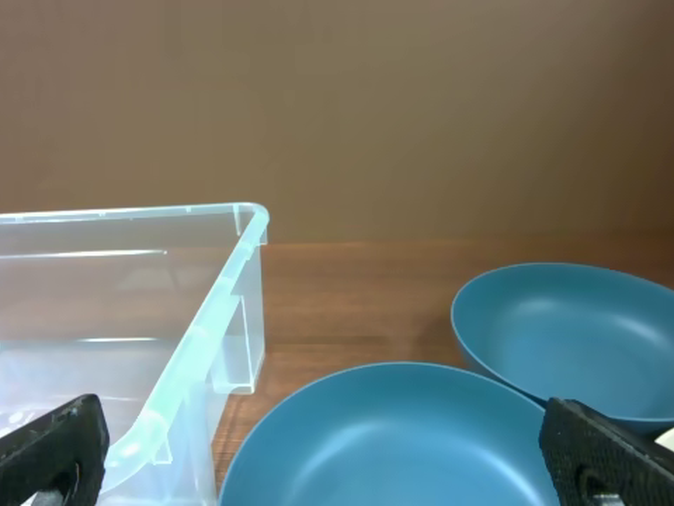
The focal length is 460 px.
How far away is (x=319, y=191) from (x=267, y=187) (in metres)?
0.069

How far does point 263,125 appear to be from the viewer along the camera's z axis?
0.563m

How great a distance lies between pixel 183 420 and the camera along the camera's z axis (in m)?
0.206

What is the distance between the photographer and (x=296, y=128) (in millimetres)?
561

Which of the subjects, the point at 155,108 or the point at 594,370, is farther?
the point at 155,108

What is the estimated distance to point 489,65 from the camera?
0.514 meters

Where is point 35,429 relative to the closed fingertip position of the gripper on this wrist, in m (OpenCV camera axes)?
(-0.049, -0.006, -0.021)

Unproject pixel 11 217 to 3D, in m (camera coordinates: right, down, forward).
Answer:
(-0.285, -0.031, 0.395)

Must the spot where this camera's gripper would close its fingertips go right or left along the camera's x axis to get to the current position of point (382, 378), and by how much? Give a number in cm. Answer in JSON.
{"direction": "right", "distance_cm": 3.2}

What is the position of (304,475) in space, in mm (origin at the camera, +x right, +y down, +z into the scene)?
(-20, 138, 282)

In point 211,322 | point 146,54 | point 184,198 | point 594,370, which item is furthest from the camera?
point 184,198

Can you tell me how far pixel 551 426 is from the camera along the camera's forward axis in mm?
93

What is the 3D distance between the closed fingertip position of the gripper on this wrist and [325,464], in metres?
0.220

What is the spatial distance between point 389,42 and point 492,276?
28.4cm

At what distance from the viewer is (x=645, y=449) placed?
0.228 ft

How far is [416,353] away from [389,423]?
98 mm

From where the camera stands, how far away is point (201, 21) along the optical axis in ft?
1.683

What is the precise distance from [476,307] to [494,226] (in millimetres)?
239

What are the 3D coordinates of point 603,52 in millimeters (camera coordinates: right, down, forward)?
(299, -225, 507)

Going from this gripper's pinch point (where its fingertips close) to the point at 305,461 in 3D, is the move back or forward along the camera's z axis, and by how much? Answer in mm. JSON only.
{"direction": "forward", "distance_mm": 192}

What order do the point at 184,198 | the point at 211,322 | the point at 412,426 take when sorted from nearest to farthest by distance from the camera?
the point at 211,322 → the point at 412,426 → the point at 184,198

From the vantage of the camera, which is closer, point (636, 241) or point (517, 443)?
point (517, 443)

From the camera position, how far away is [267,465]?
0.268 metres

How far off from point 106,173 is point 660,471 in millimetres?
663

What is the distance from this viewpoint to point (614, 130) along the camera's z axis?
54.4cm

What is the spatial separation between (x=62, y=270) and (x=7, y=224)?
0.194 feet

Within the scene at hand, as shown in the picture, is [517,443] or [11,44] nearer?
[517,443]
